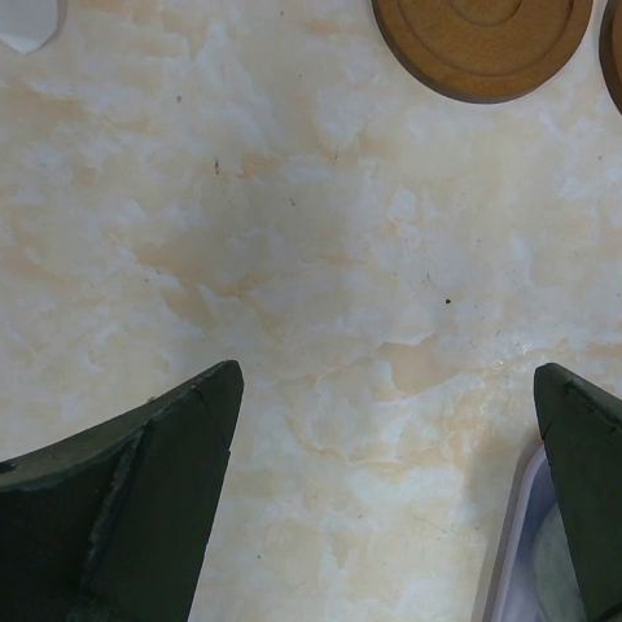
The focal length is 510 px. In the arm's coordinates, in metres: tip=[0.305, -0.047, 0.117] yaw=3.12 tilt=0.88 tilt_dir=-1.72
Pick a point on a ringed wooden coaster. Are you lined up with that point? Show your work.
Ringed wooden coaster: at (477, 51)
Spot straight below the gripper: (360, 350)
Error right in the image ≈ 0.056 m
Error up in the image ≈ 0.143 m
Image right, in the arm's axes = (cos(yaw), sin(yaw)) = (cos(3.12), sin(3.12)) = (-1.000, 0.022)
Image up, in the arm's axes = (-sin(yaw), cos(yaw)) = (-0.022, -1.000)
Move = error right × image right + error up × image up = 0.056 × (-1.000, 0.022) + 0.143 × (-0.022, -1.000) = (-0.059, -0.142) m
Goal = tip + move = (0.305, -0.047) + (-0.059, -0.142) = (0.246, -0.189) m
Length of the move = √((-0.059)² + (-0.142)²) = 0.154 m
Lined up (within 0.02 m)? 0.154 ≥ 0.02, so no
